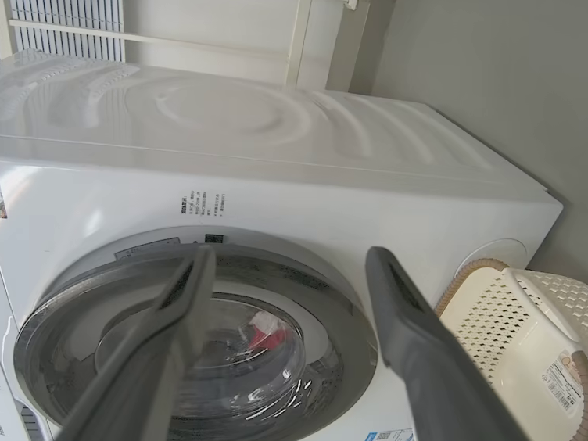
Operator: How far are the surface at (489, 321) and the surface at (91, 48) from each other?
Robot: ~1.355 m.
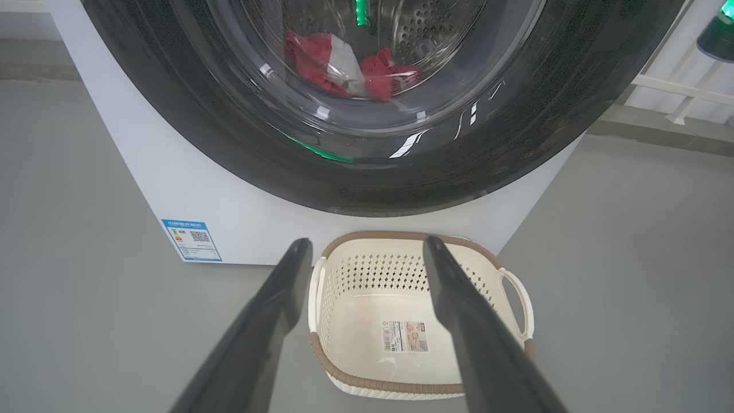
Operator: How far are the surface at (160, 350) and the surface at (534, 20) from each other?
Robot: ~0.675 m.
